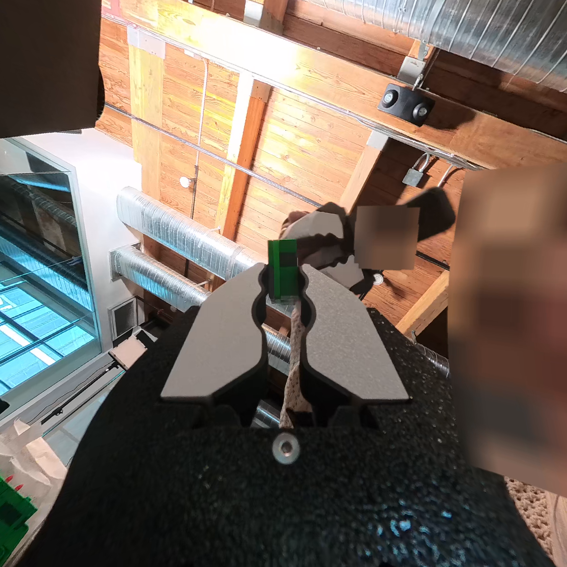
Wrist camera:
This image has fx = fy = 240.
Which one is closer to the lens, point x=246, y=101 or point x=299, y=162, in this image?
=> Point x=246, y=101.
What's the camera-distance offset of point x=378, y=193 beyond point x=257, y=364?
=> ~2.30 meters.
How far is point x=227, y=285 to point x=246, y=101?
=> ~2.63 meters.
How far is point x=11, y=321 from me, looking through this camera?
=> ~3.95 meters.
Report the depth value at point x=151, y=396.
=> ~0.06 meters.
